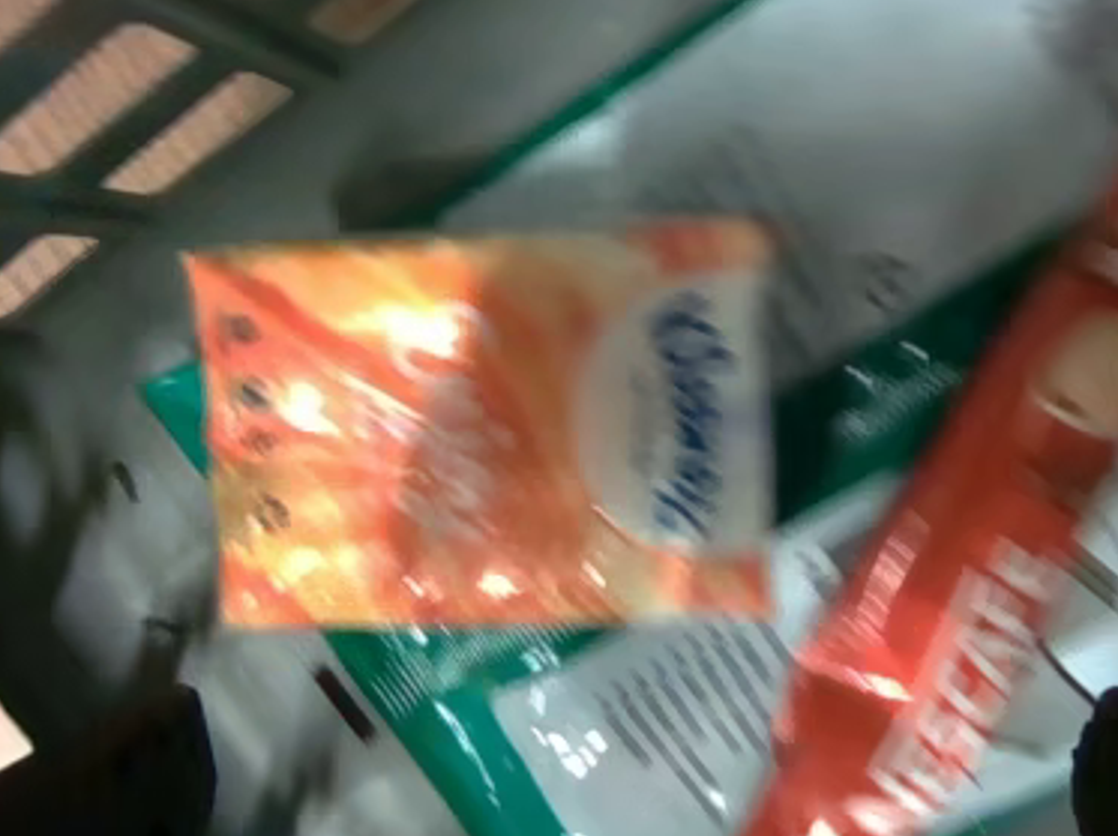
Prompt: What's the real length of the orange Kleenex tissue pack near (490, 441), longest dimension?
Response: Probably 7.2 cm.

